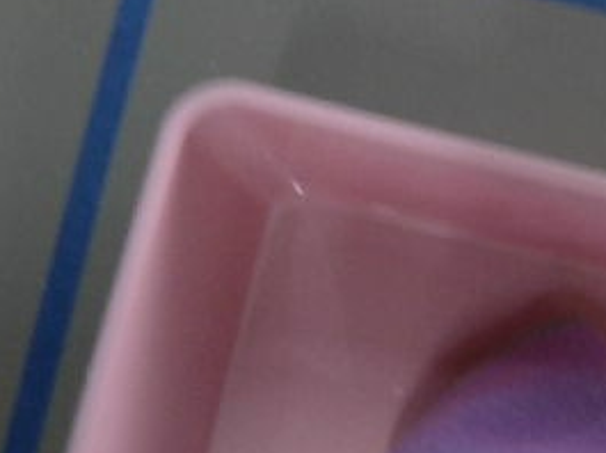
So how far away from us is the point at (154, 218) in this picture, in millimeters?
229 millimeters
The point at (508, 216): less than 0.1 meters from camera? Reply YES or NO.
NO
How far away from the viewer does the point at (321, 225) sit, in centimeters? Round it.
33 centimeters
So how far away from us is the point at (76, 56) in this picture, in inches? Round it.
13 inches
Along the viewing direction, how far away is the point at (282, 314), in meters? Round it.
0.32 meters
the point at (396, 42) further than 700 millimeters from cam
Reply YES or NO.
NO
